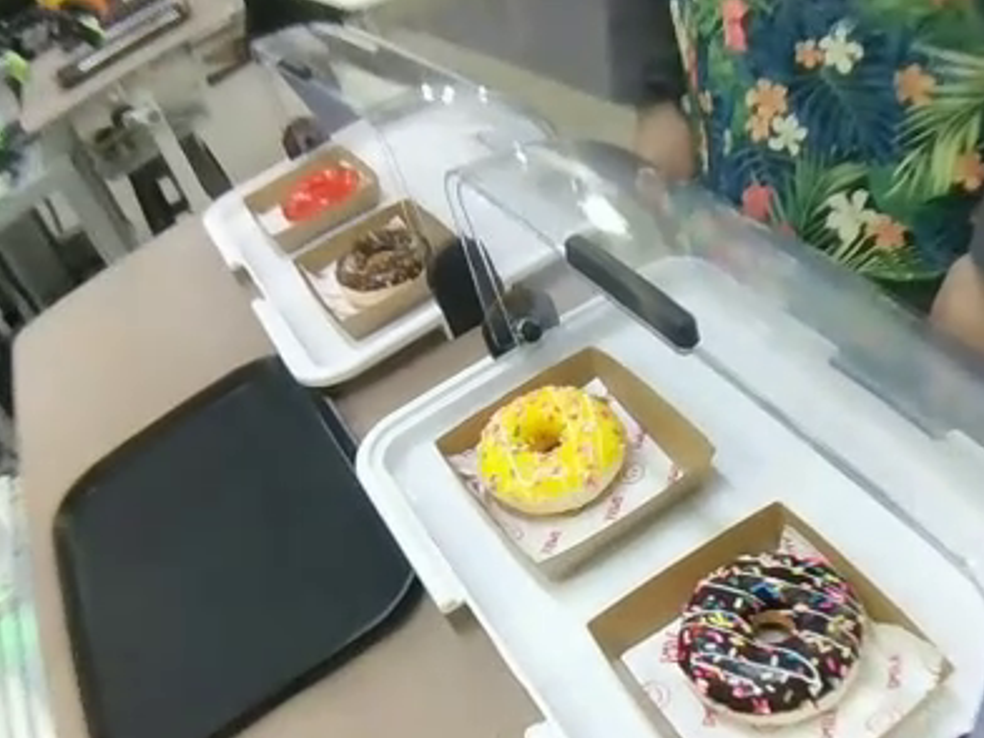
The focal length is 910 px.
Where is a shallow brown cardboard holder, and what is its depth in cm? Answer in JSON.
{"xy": [641, 400], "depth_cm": 57.6}
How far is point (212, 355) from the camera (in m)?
0.795
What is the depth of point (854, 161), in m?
0.589
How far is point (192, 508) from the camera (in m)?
0.666
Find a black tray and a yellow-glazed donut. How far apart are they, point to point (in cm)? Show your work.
Black tray: pixel (234, 563), depth ~ 61.5 cm
Yellow-glazed donut: pixel (550, 450), depth ~ 58.2 cm
Gap in the image plane ~ 24.1 cm
Depth gap = 61.5 - 58.2 = 3.3 cm
Straight-line distance = sqrt(gap in the image plane**2 + depth gap**2) = sqrt(24.1**2 + 3.3**2) = 24.3 cm
